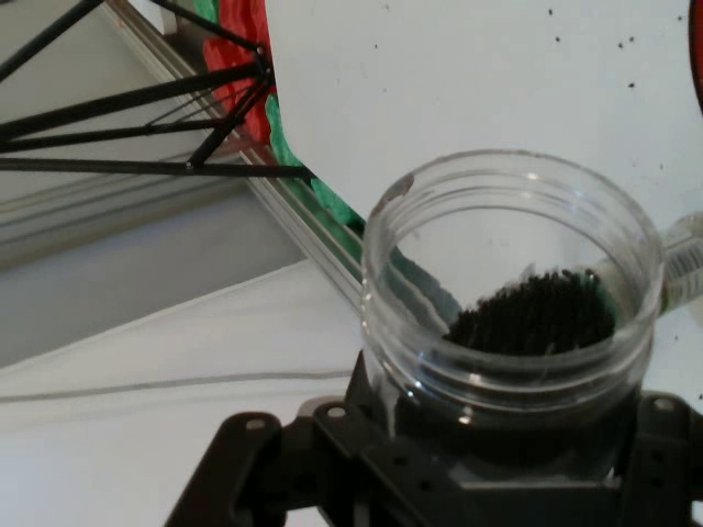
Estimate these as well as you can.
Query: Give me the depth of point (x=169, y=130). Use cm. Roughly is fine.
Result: 101 cm, roughly.
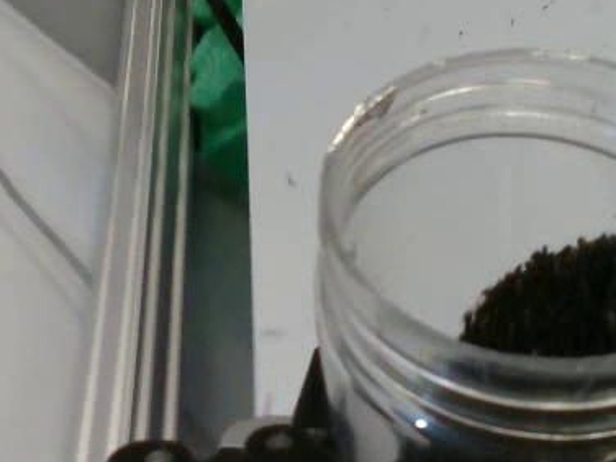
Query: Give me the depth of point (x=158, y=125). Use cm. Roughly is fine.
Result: 92 cm, roughly.
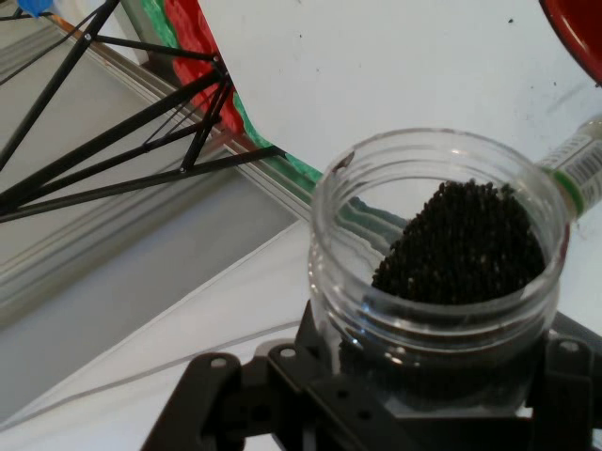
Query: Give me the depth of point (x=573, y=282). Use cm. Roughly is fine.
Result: 42 cm, roughly.
